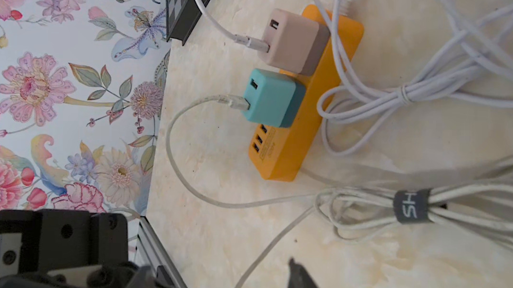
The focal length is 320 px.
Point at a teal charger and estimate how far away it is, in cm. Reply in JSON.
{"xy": [273, 94], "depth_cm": 26.5}
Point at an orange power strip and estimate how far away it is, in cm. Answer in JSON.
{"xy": [280, 147], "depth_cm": 29.9}
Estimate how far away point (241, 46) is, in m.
0.459
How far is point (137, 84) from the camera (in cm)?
82.3
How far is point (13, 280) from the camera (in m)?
0.120
